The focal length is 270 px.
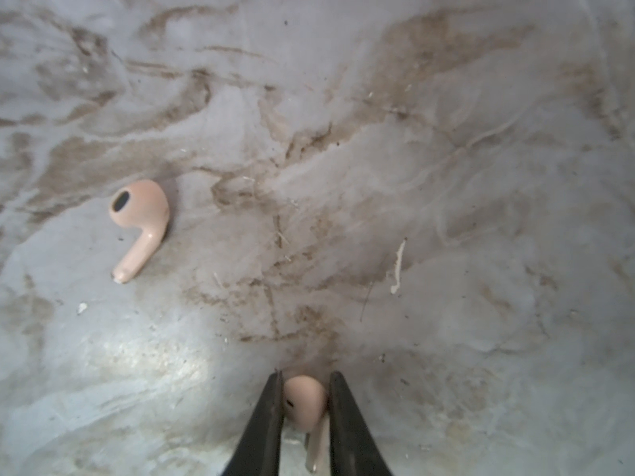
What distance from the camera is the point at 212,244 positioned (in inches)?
3.60

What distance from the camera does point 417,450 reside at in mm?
106

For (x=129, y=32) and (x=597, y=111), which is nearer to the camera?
(x=129, y=32)

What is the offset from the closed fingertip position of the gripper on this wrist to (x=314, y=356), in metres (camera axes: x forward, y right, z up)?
(0.004, 0.004, 0.009)

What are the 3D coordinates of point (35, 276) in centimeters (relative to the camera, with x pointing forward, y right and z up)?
(8.5, -9.4, -1.2)

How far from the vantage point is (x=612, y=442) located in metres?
0.117

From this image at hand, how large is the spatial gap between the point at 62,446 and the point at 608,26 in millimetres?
243

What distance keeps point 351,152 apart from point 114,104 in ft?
0.263

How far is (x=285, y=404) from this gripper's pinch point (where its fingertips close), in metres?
0.008

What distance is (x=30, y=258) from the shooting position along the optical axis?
84 mm

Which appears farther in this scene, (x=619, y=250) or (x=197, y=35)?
(x=619, y=250)

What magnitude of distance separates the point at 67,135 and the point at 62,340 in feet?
0.212

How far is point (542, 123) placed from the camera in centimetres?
10.3

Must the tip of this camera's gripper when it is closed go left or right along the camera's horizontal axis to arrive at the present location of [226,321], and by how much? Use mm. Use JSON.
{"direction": "left", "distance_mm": 28}

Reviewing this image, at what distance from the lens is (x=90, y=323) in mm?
88

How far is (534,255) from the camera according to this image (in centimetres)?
10.6

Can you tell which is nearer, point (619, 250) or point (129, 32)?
point (129, 32)

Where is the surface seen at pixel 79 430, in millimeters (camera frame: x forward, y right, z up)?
(90, -84, -63)

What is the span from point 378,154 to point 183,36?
75mm

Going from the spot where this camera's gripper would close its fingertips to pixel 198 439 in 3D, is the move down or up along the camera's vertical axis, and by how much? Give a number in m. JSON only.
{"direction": "down", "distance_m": 0.019}

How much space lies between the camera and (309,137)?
0.093m

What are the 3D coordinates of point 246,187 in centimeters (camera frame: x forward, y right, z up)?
(9.1, -2.5, 1.7)

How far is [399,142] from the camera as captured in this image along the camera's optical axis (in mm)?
97

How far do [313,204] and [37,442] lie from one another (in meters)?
0.123

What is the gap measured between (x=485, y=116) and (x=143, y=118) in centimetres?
12.0
